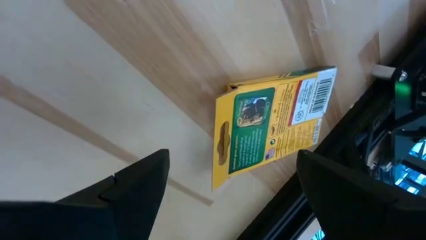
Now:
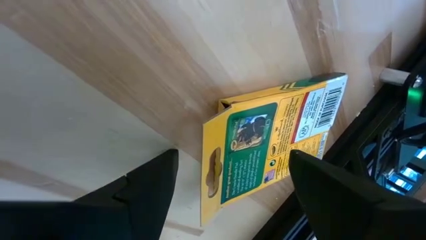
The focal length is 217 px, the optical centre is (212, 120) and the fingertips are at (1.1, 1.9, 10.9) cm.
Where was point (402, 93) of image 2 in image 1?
[390, 87]
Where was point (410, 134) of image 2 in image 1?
[400, 124]
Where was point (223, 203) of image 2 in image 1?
[231, 174]
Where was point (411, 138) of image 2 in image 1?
[404, 130]
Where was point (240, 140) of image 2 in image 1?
[245, 117]
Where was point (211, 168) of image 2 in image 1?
[221, 137]
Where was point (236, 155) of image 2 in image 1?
[241, 131]
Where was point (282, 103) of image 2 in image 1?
[279, 88]
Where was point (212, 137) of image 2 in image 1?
[222, 112]
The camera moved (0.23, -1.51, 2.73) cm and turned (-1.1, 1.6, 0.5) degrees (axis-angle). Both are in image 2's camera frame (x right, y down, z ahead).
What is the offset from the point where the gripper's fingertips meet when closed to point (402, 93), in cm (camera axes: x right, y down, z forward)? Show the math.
Same point in image 1: (390, 87)
Lens distortion: small
With the camera's turn undone = (390, 87) rotated by (1.1, -1.6, -0.5) degrees = (380, 82)
Shift in x = 380 - 402 = -22 px
Pixels from centre = 380 - 212 = 168 px
Depth = (focal length · move right - pixels from centre · move ahead) / shift = (217 · 0.23 - 168 · 2.73) / (-22) = (49.91 - 458.64) / (-22) = -408.73 / (-22) = 18.6 cm
Right of the camera = (x - centre x) · depth / focal length = (402 - 212) · 18.6 / 217 = 16.3 cm
Down from the camera = (y - centre y) · depth / focal length = (93 - 120) · 18.6 / 217 = -2.3 cm
From the fingertips = (right, down, depth) - fingertips = (16.3, -2.3, 18.6) - (1.1, 1.9, 10.9) = (15.2, -4.2, 7.7) cm
Between the fingers? no
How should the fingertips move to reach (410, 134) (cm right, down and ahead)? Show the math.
Same point in image 1: (400, 124)
Lens distortion: small
With the camera's turn undone = (400, 124) rotated by (1.1, -1.6, -0.5) degrees = (390, 118)
Shift in x = 390 - 410 = -20 px
Pixels from centre = 390 - 212 = 178 px
Depth = (focal length · move right - pixels from centre · move ahead) / shift = (217 · 0.23 - 178 · 2.73) / (-20) = (49.91 - 485.94) / (-20) = -436.03 / (-20) = 21.8 cm
Right of the camera ≈ 20.1 cm
Down from the camera ≈ 1.4 cm
From the fingertips = (right, down, depth) - fingertips = (20.1, 1.4, 21.8) - (1.1, 1.9, 10.9) = (19.0, -0.5, 10.9) cm
Between the fingers? no
